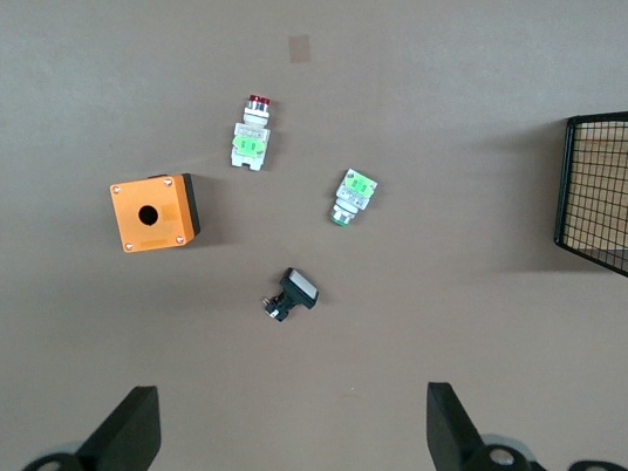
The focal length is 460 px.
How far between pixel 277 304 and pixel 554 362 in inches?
14.80

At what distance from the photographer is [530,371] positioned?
1.968 feet

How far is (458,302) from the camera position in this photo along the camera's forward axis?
58.1 centimetres

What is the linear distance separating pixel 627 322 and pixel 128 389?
26.18 inches

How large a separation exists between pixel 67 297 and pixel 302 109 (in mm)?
383

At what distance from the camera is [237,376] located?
60.8 centimetres

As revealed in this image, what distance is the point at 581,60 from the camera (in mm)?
515

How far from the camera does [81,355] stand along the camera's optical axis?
60.6 centimetres

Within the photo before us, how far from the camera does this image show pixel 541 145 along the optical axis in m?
0.537

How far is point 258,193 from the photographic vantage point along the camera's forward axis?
0.556m

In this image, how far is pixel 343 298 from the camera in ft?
1.911

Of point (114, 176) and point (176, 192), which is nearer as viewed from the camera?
point (176, 192)

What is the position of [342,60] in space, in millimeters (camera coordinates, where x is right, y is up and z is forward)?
(33, 204, 521)

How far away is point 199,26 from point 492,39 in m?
0.338

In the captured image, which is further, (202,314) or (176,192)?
(202,314)

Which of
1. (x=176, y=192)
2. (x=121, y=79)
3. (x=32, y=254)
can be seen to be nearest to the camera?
(x=176, y=192)

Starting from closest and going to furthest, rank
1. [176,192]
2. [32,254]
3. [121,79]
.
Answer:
[176,192]
[121,79]
[32,254]

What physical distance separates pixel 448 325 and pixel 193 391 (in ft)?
1.142

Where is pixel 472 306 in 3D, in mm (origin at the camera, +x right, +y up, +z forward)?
(205, -91, 582)

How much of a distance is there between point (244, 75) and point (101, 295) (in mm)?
331

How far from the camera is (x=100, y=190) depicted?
55.8cm

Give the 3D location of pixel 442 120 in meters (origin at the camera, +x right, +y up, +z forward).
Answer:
(0.153, 0.138, 0.533)

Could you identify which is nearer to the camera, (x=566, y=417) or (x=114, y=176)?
(x=114, y=176)
